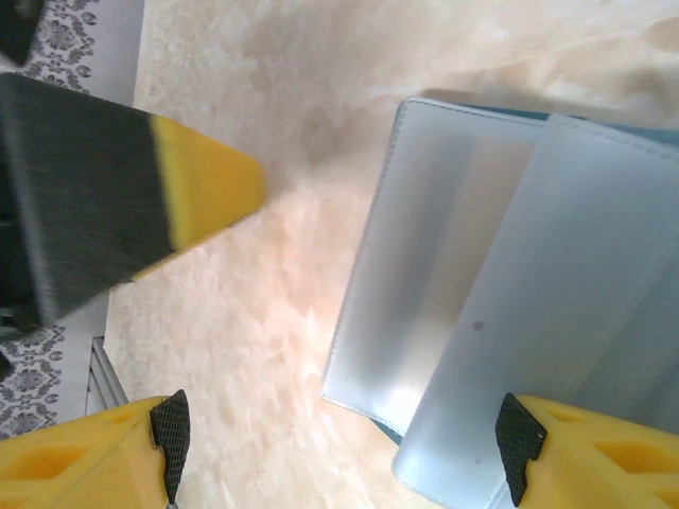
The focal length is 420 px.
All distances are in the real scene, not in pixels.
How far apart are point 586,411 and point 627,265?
3.1 cm

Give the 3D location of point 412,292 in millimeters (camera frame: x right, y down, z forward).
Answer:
(22, 10, 127)

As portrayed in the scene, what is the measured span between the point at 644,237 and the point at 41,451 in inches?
4.65

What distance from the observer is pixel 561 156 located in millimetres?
89

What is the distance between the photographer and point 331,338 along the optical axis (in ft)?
0.559

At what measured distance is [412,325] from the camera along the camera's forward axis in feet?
0.419

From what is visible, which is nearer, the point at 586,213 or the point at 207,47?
the point at 586,213

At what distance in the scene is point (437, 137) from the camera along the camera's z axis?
0.383 feet

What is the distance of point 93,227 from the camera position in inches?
4.05

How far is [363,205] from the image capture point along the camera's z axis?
160mm

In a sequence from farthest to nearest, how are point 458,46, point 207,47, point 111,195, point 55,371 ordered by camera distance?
point 55,371 > point 207,47 > point 458,46 > point 111,195

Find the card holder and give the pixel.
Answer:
(424, 265)

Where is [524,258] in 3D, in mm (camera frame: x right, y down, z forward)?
(42, 0, 93)

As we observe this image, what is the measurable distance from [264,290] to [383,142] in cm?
10.1

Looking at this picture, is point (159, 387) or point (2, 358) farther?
point (159, 387)

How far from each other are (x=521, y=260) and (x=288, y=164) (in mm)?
137

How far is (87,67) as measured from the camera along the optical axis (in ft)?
1.606

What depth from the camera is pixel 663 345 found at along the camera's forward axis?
0.272ft
